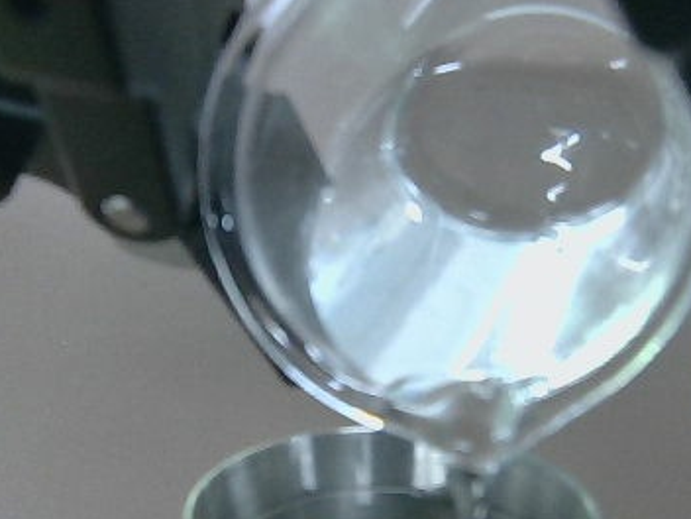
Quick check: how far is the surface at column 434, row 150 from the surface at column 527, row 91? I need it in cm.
1.3 centimetres.
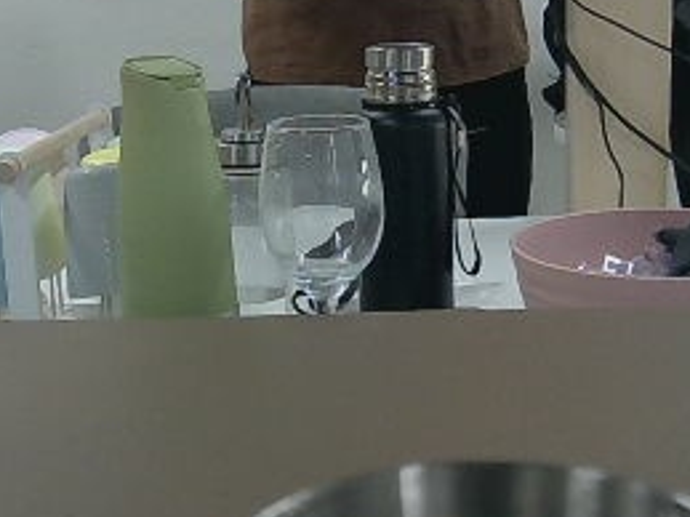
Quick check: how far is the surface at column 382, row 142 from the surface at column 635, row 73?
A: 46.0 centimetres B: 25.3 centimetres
A
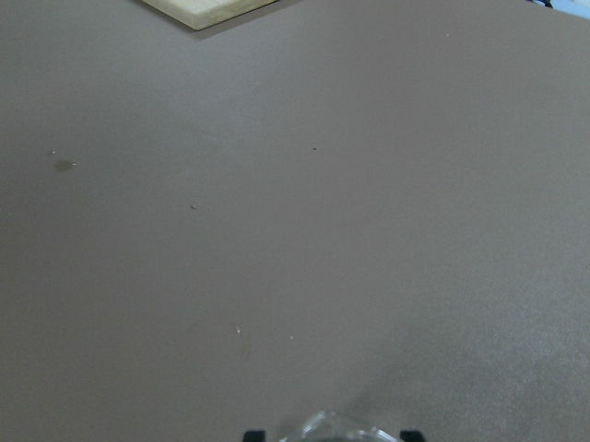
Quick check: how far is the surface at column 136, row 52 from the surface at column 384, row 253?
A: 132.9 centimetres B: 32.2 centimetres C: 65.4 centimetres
B
